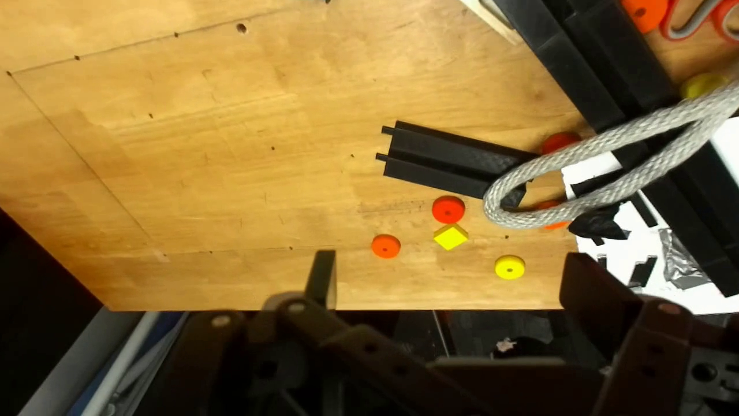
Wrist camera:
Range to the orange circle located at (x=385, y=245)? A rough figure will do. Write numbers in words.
Five hundred forty-eight millimetres

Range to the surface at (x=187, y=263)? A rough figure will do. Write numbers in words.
Six hundred eighty-two millimetres

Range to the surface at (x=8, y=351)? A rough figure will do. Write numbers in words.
Seven hundred fourteen millimetres

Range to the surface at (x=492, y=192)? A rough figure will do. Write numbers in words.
Four hundred forty millimetres

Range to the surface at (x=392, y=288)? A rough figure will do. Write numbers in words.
Six hundred twenty-four millimetres

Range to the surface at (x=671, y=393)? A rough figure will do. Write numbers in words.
Seventy-seven millimetres

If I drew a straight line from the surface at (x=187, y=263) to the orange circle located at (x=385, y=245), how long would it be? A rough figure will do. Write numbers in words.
Three hundred forty-four millimetres

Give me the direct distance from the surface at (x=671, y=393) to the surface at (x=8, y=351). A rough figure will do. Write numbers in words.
Nine hundred forty-three millimetres

